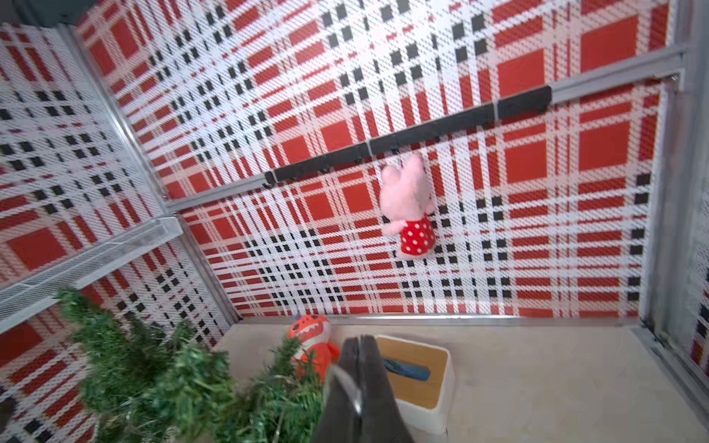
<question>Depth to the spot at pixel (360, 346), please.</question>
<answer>It's 90 mm away.</answer>
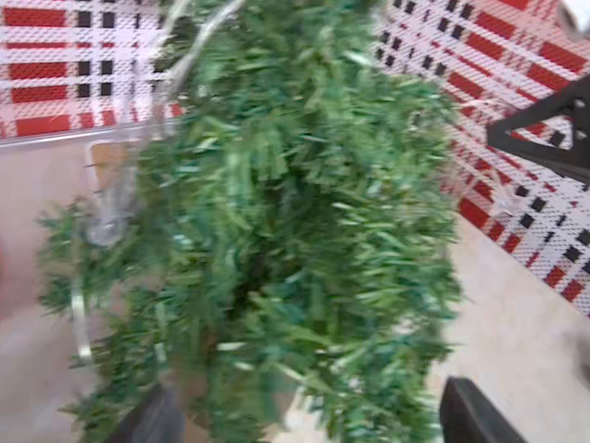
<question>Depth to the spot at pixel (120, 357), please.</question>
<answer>It's 242 mm away.</answer>
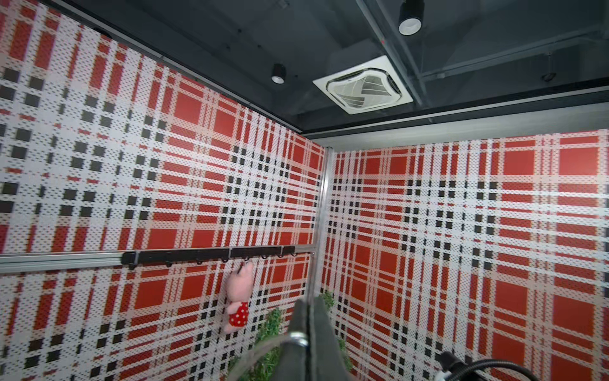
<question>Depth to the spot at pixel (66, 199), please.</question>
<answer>It's 471 mm away.</answer>
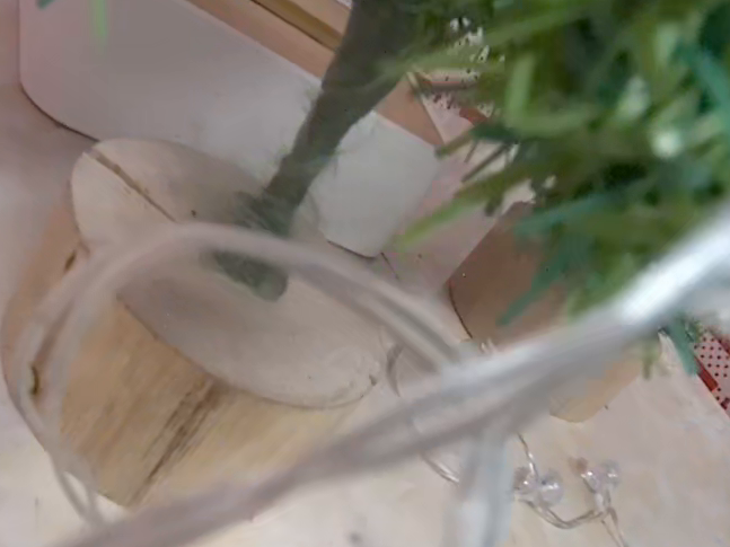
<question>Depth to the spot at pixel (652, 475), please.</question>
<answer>It's 416 mm away.</answer>
